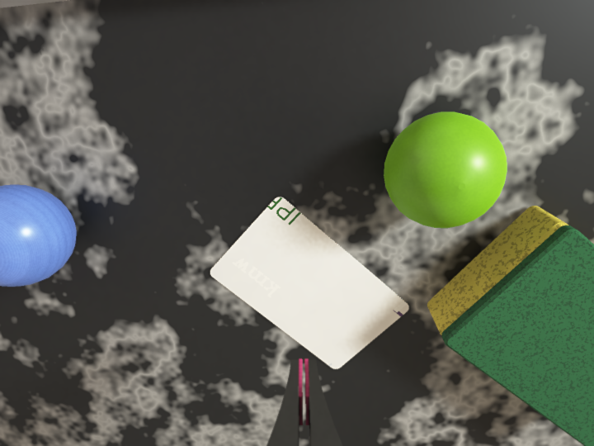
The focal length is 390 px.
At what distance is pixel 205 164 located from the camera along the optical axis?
0.566 feet

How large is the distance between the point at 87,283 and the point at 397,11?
188 millimetres

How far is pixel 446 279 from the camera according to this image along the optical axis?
0.186 metres

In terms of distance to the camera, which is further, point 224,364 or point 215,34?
point 224,364

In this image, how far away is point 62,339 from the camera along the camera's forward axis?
0.211 m

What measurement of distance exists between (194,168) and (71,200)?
6.2cm

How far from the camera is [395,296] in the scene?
190 millimetres

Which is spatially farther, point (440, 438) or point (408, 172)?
point (440, 438)

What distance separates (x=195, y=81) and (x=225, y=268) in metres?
0.086

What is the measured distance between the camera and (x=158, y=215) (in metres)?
0.182

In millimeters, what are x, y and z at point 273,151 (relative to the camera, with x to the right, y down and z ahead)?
(-10, -31, 169)

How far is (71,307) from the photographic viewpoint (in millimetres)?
203

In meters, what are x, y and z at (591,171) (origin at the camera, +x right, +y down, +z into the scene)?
(0.125, -0.022, 0.165)

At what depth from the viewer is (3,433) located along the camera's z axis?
0.239 meters

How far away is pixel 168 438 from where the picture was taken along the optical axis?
0.233 m
